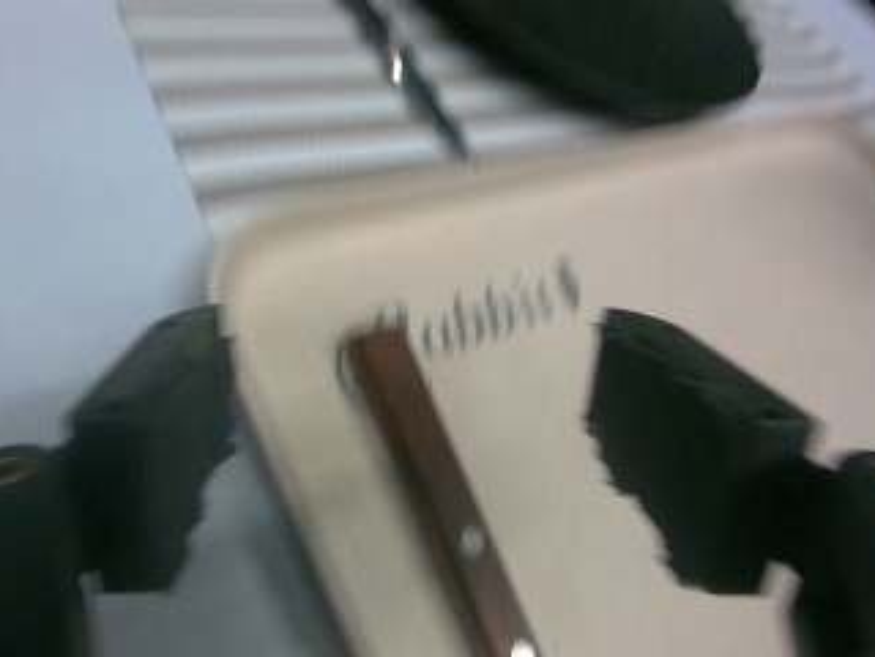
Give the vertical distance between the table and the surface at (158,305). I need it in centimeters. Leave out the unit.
0.0
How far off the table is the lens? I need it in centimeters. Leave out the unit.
14.7
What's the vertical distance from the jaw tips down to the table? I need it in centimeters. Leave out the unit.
5.3
